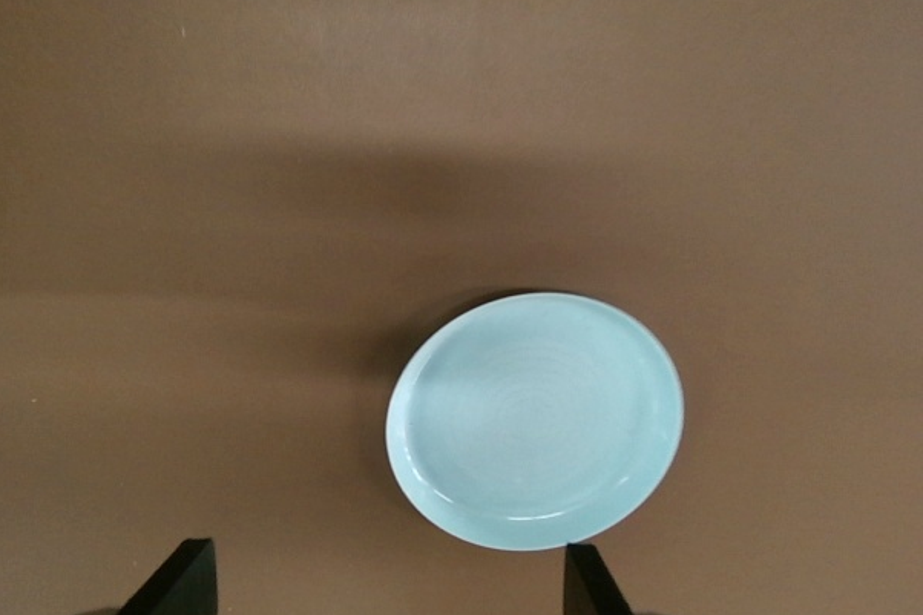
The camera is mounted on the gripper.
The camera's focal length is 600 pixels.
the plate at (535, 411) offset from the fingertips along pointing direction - 219 mm
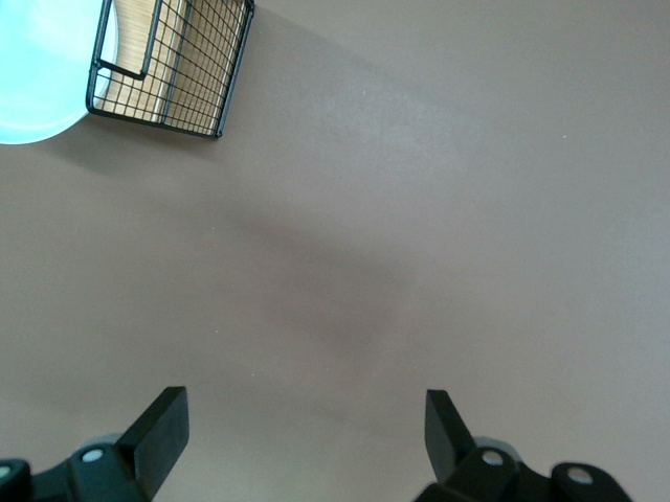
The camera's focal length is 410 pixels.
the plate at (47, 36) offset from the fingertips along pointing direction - 179 mm
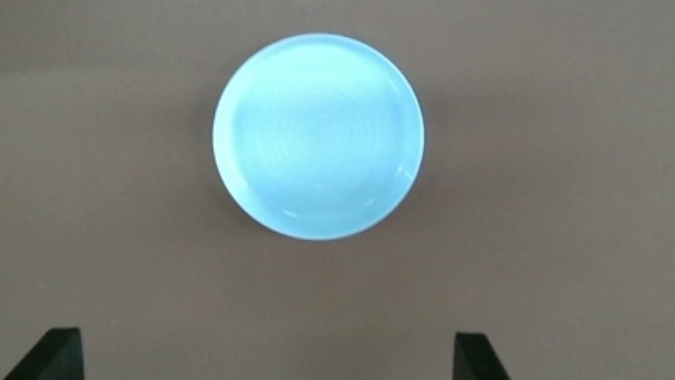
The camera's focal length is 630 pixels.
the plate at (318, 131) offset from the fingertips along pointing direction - 407 mm
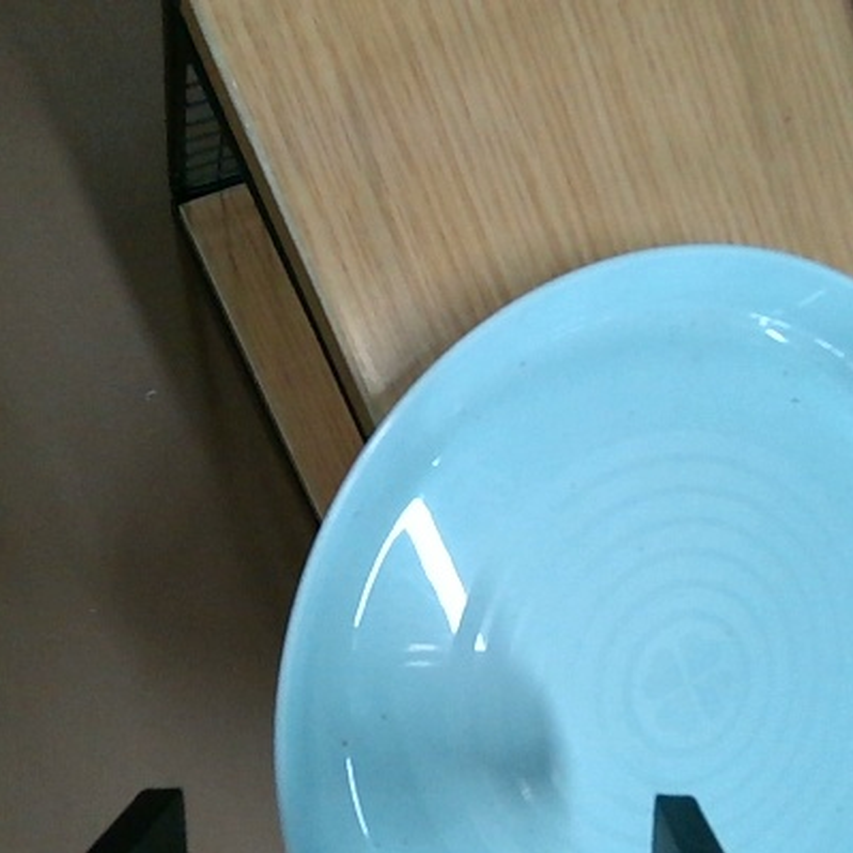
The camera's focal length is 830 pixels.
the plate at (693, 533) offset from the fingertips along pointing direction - 25 mm
